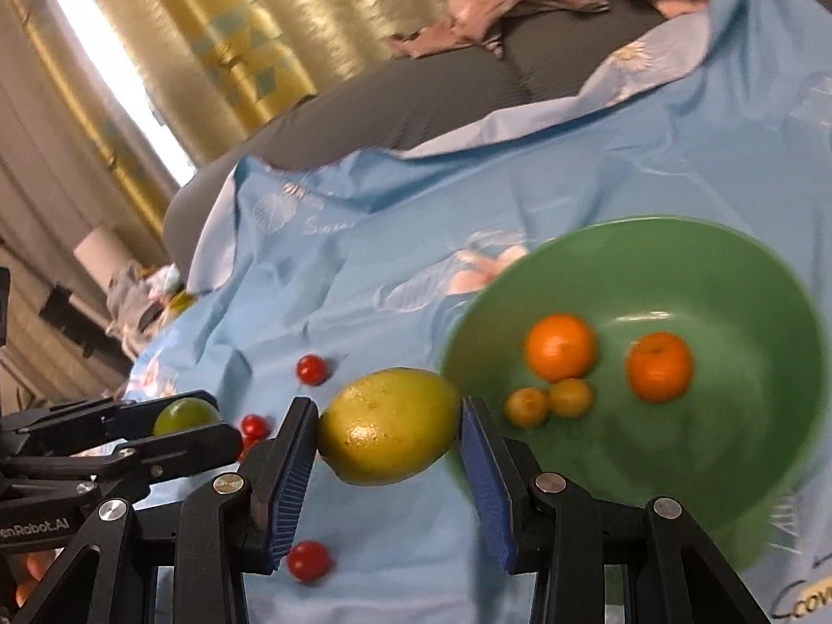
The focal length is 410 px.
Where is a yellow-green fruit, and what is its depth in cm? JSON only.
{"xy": [390, 425], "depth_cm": 10.4}
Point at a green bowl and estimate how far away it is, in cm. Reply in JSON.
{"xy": [722, 449], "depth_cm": 15.2}
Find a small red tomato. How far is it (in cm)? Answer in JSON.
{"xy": [309, 559], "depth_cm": 21.7}
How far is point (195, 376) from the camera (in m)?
0.490
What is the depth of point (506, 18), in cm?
50.9
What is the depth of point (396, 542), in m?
0.217
